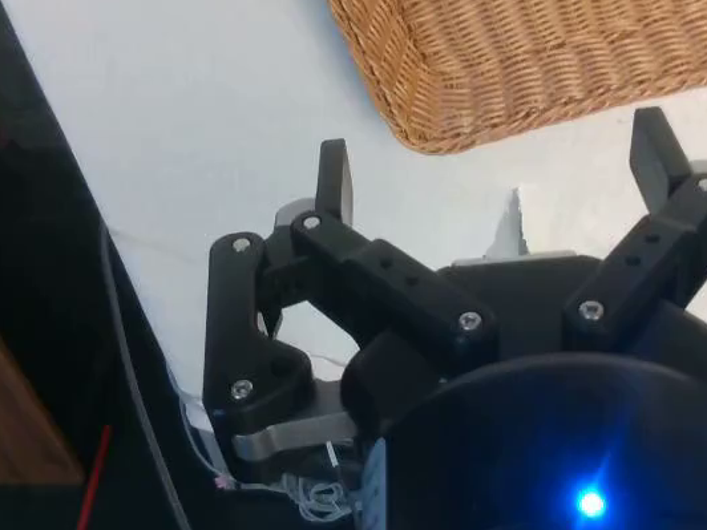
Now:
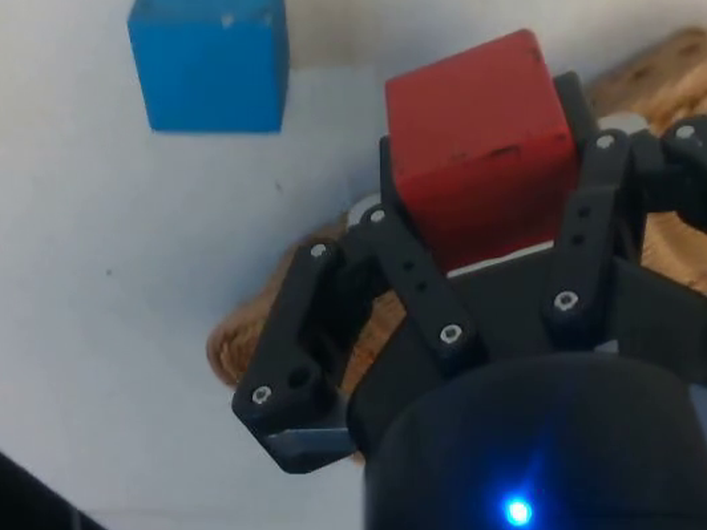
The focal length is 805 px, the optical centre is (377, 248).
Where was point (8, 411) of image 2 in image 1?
[69, 26]
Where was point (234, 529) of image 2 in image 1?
[210, 224]
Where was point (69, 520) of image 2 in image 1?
[65, 178]
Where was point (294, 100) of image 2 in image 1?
out of view
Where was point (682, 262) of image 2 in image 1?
out of view
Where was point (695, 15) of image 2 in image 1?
out of view
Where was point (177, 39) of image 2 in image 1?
out of view
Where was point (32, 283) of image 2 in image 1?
out of view
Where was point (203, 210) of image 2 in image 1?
out of view
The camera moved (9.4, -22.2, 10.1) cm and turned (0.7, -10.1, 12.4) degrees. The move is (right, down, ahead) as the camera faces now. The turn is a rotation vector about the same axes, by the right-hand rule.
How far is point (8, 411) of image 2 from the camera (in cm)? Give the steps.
Same point in image 1: (69, 26)
Lens distortion: small
Without the rotation = (69, 26) rotated by (-0.7, 10.1, -12.4) degrees = (186, 100)
Disparity in y = 100 − 411 = -311 px
Pixels from centre = 100 − 248 = -148 px
Depth = (focal length × move down − pixels from centre × move ahead) ÷ disparity = (805 × (-22.2) − (-148) × 10.1) ÷ (-311) = (-17871 − (-1494.8)) ÷ (-311) = -16376.2 ÷ (-311) = 52.7 cm
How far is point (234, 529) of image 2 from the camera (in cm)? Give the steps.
Same point in image 1: (210, 224)
Lens distortion: small
Without the rotation = (210, 224) rotated by (-0.7, 10.1, -12.4) degrees = (353, 255)
Disparity in y = 255 − 529 = -274 px
Pixels from centre = 255 − 248 = 7 px
Depth = (focal length × move down − pixels from centre × move ahead) ÷ disparity = (805 × (-22.2) − 7 × 10.1) ÷ (-274) = (-17871 − 70.7) ÷ (-274) = -17941.7 ÷ (-274) = 65.5 cm
